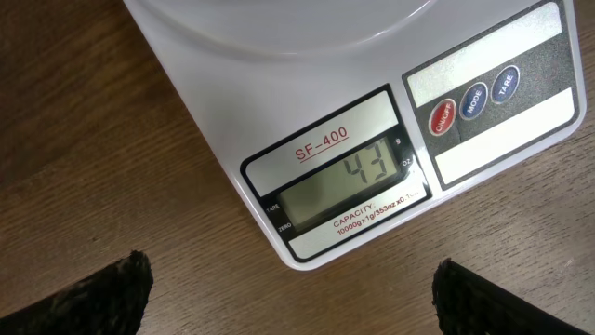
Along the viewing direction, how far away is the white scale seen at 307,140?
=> ~121 millimetres
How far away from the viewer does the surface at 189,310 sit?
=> ~157 millimetres
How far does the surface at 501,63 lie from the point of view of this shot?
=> ~121 millimetres
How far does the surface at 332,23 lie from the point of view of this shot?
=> ~97 millimetres
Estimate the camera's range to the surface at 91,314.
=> ~69 millimetres
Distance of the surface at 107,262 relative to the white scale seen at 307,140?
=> ~118 millimetres
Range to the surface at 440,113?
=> ~125 millimetres
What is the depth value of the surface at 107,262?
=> ~149 millimetres
